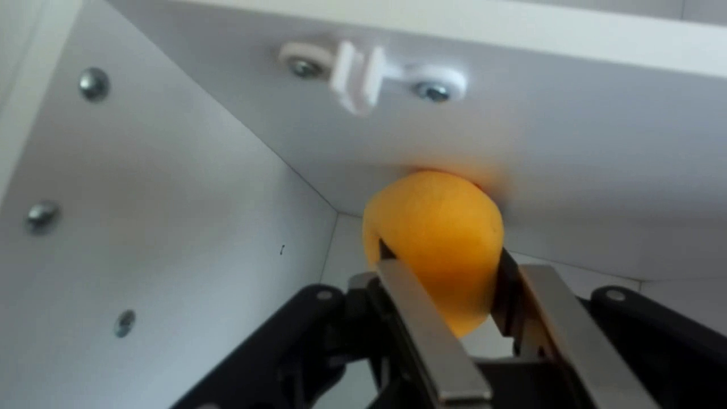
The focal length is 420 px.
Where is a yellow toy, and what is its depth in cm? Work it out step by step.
Location: (433, 216)
Edges: (381, 190), (495, 284)
Span in the image = √((495 − 381)² + (284 − 190)²) = 148 px
Physical span ≈ 5.1 cm
Distance from the camera = focal length × physical span ÷ span in the image = 420 × 5.1 ÷ 148 = 14.5 cm
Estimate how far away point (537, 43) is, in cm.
7.3
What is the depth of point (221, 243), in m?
0.170
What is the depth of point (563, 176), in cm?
13.0
